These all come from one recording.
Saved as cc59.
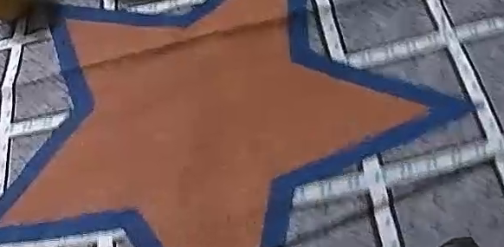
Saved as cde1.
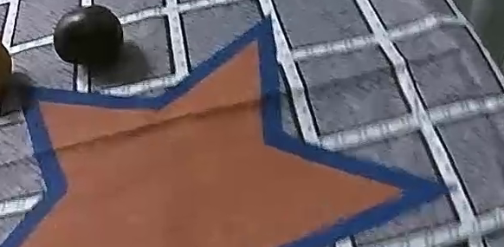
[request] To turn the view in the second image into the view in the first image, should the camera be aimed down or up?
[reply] Down
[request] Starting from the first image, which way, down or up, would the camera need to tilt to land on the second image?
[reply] Up
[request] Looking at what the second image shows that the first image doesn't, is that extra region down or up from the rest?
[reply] Up
